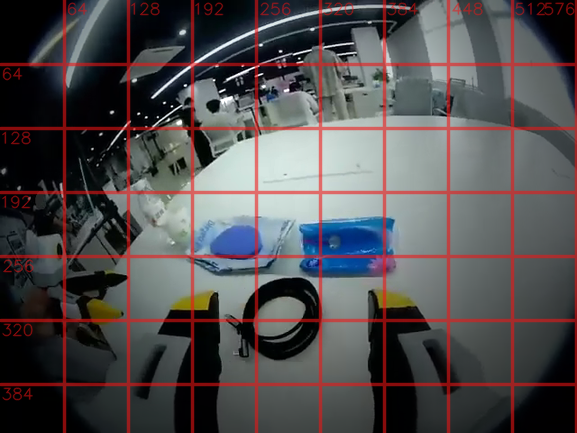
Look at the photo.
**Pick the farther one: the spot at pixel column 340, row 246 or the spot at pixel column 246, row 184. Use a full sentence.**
Of the spot at pixel column 340, row 246 and the spot at pixel column 246, row 184, the camera is farther from the spot at pixel column 246, row 184.

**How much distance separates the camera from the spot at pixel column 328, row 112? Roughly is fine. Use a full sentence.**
The camera sees the spot at pixel column 328, row 112 at a depth of 2285 mm.

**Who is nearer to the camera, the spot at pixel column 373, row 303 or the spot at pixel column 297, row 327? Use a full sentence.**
Looking at the spot at pixel column 373, row 303 and the spot at pixel column 297, row 327, what sits nearer the lens is the spot at pixel column 373, row 303.

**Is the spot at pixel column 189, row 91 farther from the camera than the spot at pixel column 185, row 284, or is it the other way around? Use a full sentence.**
Of the spot at pixel column 189, row 91 and the spot at pixel column 185, row 284, the one with the larger depth is the spot at pixel column 189, row 91.

